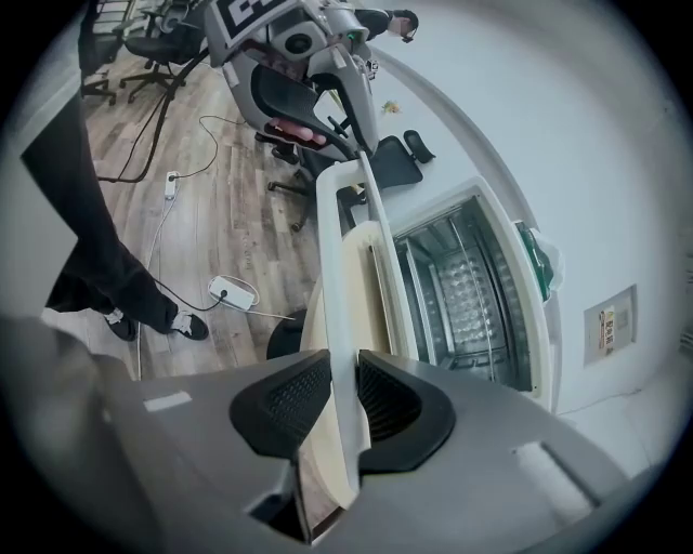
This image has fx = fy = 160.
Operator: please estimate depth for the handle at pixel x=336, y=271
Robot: about 11.7 cm
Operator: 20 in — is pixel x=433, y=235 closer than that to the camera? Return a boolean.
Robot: true
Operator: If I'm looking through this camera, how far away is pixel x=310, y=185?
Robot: about 120.0 cm
